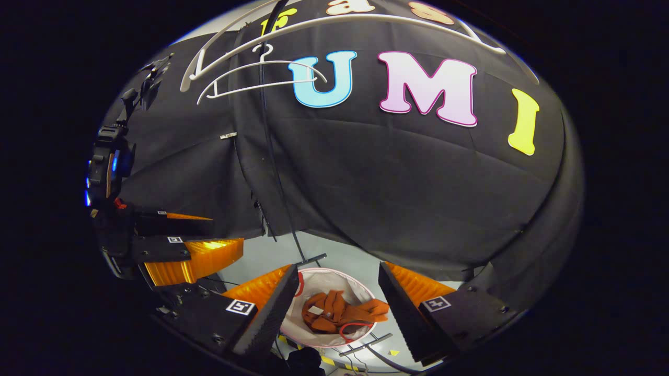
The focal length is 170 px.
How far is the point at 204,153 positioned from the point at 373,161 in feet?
3.141

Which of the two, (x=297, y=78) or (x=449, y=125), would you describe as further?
(x=297, y=78)

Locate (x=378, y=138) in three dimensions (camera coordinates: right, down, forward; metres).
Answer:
(0.166, -0.238, 0.605)

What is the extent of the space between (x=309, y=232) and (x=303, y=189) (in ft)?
1.583

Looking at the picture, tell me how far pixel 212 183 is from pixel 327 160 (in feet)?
2.588

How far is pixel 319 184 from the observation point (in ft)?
2.969

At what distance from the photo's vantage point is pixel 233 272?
0.957 meters

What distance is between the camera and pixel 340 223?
1014 mm

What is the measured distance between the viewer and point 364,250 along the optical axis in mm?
1117

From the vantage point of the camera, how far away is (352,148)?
0.687 meters

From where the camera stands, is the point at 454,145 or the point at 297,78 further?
the point at 297,78

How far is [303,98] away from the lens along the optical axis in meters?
0.633

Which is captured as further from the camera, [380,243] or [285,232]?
[285,232]

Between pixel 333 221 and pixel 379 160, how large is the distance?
0.559m

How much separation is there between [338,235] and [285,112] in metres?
0.972

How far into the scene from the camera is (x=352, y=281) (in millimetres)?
511

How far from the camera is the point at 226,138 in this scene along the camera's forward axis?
0.794 m

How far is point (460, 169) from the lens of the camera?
0.491 m

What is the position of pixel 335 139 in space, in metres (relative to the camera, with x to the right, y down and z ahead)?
(-0.001, -0.260, 0.699)

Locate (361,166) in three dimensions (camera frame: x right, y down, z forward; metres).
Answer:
(0.116, -0.128, 0.718)

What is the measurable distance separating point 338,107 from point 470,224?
83.5cm

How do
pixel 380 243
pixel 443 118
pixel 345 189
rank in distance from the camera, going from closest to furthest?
pixel 443 118, pixel 345 189, pixel 380 243

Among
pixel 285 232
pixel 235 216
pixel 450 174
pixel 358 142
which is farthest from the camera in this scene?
pixel 285 232
